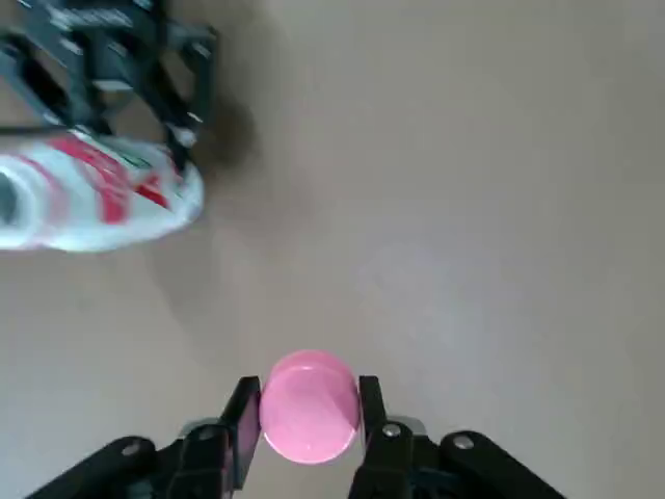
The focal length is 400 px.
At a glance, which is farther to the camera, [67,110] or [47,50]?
[67,110]

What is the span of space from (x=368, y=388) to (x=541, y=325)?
0.31 m

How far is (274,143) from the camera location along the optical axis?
1.118 feet

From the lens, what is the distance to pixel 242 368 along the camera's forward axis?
379 millimetres

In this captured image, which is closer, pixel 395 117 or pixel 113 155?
pixel 113 155

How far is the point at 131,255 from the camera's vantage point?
356 mm

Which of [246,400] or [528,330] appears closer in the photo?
[246,400]

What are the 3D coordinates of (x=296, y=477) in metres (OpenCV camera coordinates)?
(-0.037, 0.229, 0.403)

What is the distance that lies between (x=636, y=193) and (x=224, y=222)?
0.37 m

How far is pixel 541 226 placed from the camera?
1.179 feet

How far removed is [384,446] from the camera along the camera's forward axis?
10.0 centimetres

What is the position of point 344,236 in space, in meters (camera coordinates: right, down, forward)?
(0.010, -0.013, 0.357)

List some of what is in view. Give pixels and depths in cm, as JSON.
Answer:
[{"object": "uncapped bottle", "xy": [98, 203], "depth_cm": 22.0}, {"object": "pink cap", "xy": [311, 404], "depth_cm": 14.2}]

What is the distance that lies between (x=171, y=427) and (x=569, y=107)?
467mm

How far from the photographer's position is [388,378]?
1.261 ft

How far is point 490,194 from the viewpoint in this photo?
35.3cm

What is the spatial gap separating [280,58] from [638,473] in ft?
1.74

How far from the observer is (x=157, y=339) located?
37.2 cm
